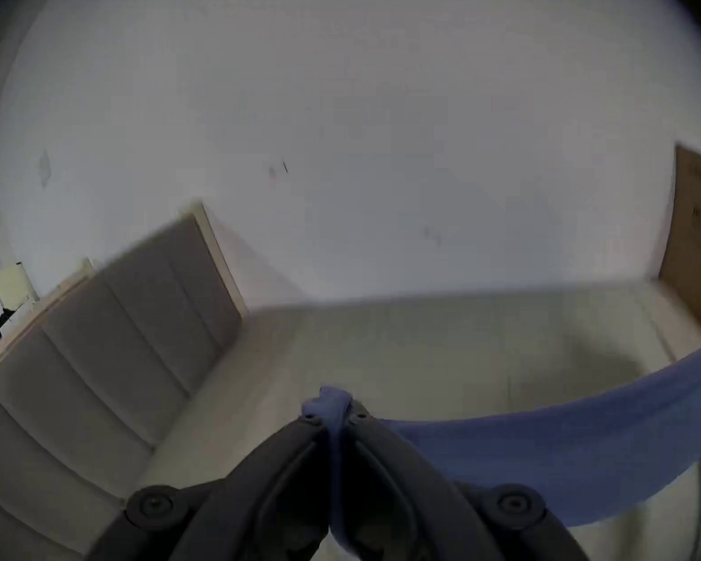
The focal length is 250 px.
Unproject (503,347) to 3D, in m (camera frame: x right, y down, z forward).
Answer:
(0.304, 0.126, 0.434)

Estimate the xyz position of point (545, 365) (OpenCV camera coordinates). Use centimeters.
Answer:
(36.6, 14.8, 36.8)

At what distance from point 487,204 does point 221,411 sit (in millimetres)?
728

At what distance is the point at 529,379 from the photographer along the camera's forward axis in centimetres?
35.5

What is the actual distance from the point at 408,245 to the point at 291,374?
1.306 feet

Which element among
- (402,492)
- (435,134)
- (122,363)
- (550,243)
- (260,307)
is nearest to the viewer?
(402,492)

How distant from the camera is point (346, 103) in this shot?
460 millimetres

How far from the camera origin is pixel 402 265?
2.076ft

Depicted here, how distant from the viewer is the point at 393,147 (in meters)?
0.496

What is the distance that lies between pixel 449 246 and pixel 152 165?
2.879 feet

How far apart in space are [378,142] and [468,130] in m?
0.197

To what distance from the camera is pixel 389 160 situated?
0.512 metres

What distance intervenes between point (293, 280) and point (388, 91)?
0.535 metres

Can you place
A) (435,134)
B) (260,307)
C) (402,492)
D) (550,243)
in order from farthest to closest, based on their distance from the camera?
(260,307), (550,243), (435,134), (402,492)

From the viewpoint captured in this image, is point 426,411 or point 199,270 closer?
point 426,411

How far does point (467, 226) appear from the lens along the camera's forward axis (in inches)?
21.80

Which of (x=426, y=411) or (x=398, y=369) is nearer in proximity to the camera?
(x=426, y=411)

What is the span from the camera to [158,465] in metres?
0.307

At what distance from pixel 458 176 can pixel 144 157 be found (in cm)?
87.8

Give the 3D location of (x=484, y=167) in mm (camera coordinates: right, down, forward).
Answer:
(295, -250, 479)

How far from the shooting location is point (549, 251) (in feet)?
1.756

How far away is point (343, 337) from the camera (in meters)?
0.562

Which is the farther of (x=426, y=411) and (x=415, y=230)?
(x=415, y=230)
